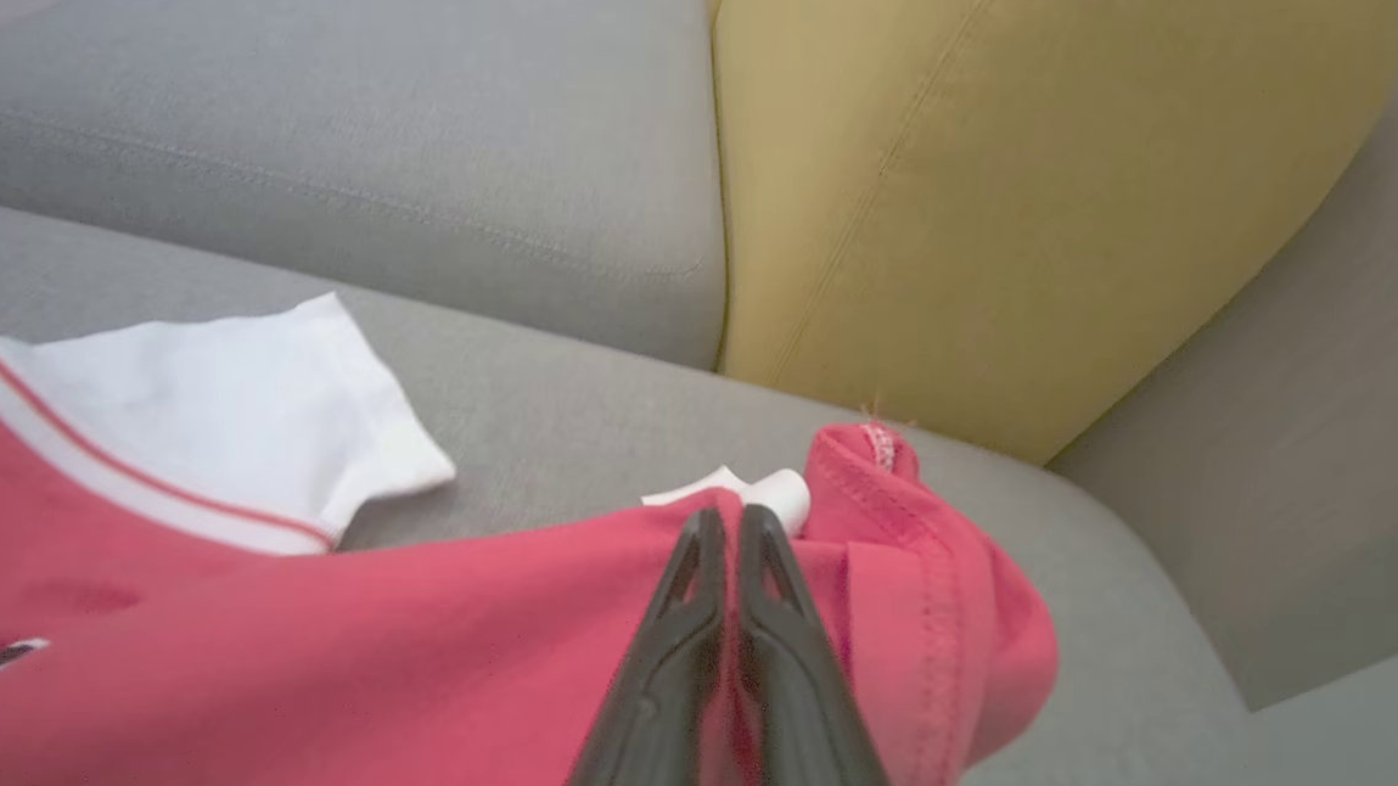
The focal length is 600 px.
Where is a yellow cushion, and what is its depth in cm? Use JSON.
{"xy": [1028, 163], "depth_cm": 33.7}
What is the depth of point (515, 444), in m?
0.251
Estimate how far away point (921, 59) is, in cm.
32.4
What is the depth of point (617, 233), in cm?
45.7
